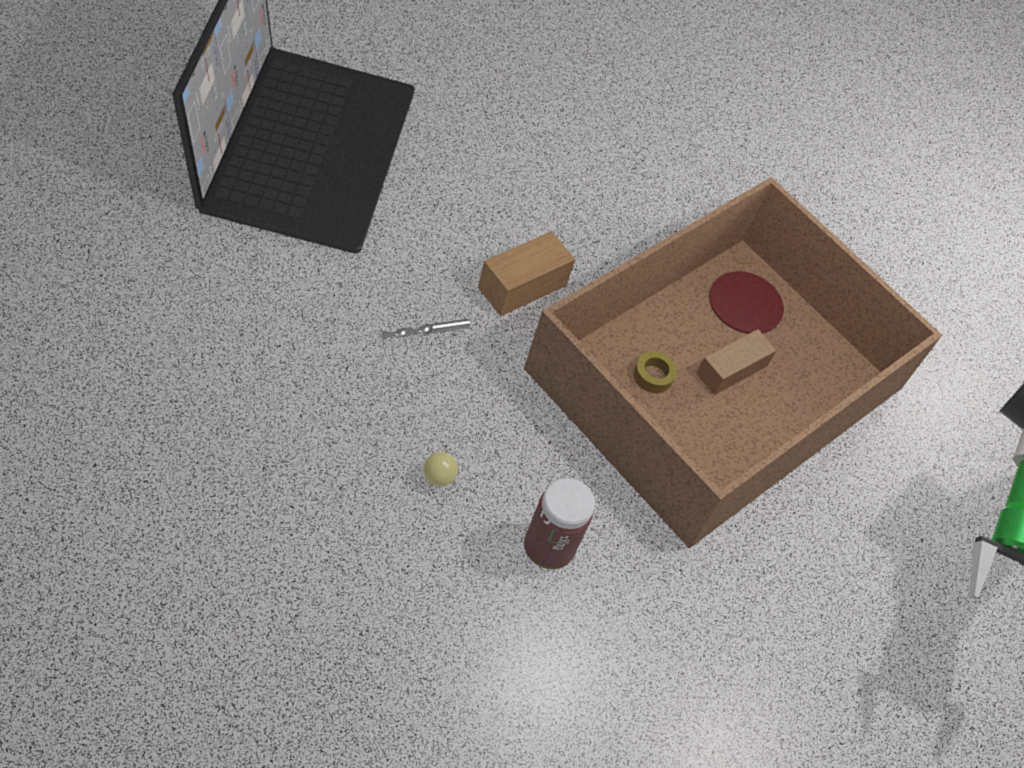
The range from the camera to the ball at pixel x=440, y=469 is 4.9 feet.
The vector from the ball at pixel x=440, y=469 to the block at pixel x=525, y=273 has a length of 1.0 feet.
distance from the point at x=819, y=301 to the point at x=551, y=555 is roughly 1.8 feet
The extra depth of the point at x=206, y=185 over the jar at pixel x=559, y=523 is 0.9 feet.
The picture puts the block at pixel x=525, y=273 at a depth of 5.4 feet.
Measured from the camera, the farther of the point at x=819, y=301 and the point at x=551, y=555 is the point at x=819, y=301.
